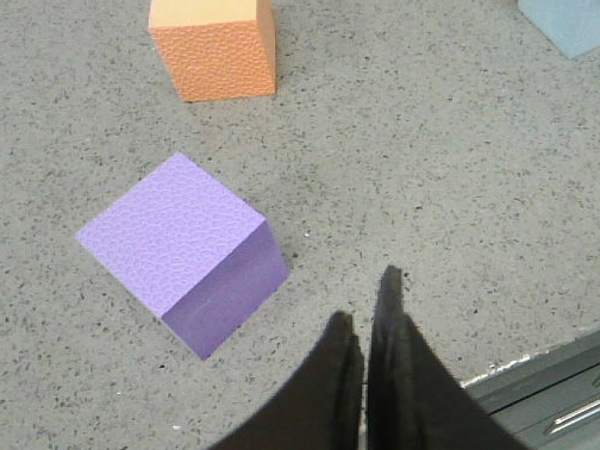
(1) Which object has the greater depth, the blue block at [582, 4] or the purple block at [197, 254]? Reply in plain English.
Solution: Out of the blue block at [582, 4] and the purple block at [197, 254], the one further from the camera is the blue block.
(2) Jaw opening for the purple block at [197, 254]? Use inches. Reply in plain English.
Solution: The physical width of the purple block at [197, 254] comes out to 3.2 inches.
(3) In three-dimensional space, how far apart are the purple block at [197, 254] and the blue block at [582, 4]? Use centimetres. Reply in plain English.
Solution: The straight-line distance between the purple block at [197, 254] and the blue block at [582, 4] is 26.0 centimetres.
